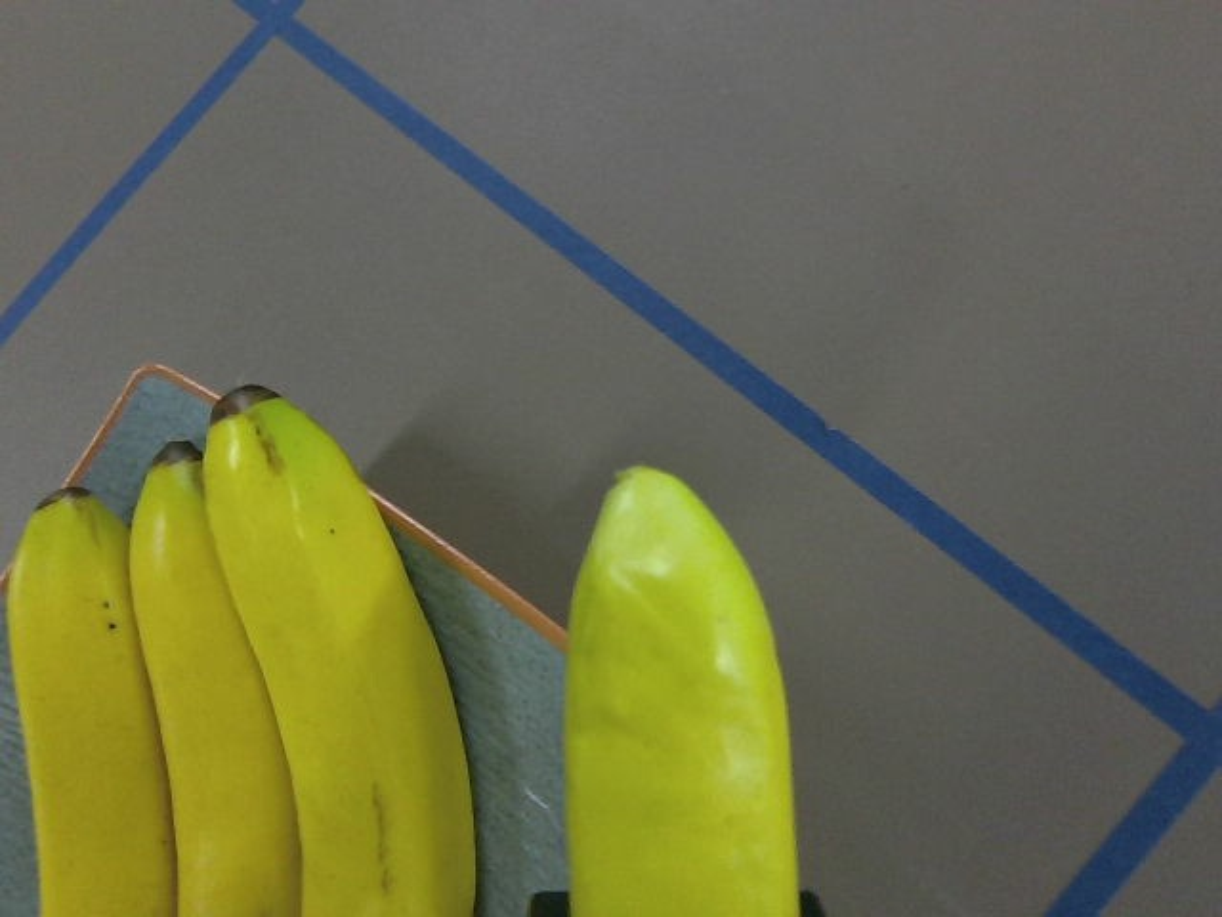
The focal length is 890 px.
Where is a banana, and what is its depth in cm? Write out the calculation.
Pixel: (235, 820)
Edges: (153, 690), (259, 675)
Span in the image = √((259 - 153)² + (690 - 675)²) = 107 px
Physical span ≈ 2.7 cm
Distance from the camera = focal length × physical span / span in the image = 890 × 2.7 / 107 = 22.5 cm
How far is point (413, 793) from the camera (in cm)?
20.8
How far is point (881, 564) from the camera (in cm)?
25.8
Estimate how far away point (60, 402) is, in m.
0.344
